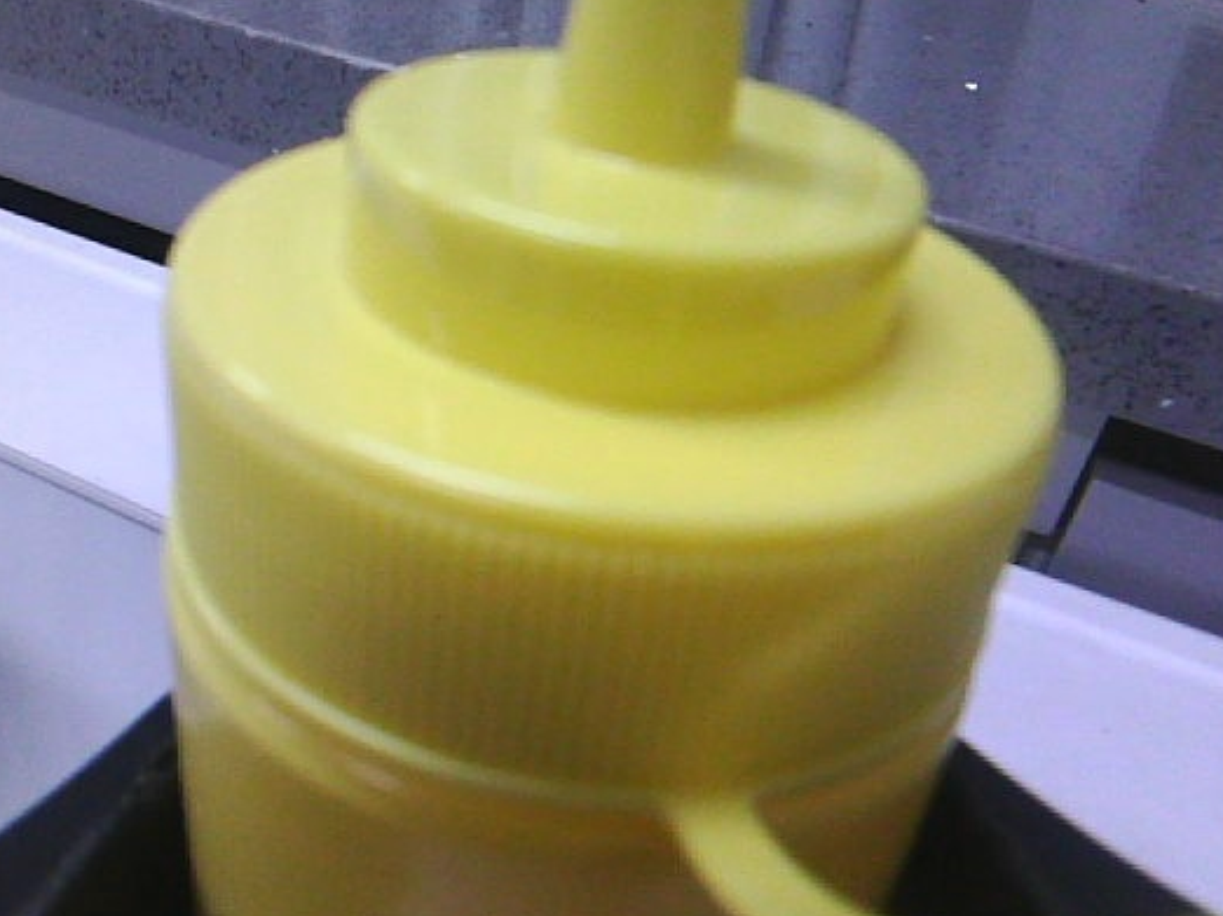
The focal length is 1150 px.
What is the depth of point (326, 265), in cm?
7.4
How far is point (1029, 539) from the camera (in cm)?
35.4
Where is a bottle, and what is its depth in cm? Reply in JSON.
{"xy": [615, 443], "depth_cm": 6.4}
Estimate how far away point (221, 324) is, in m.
0.068
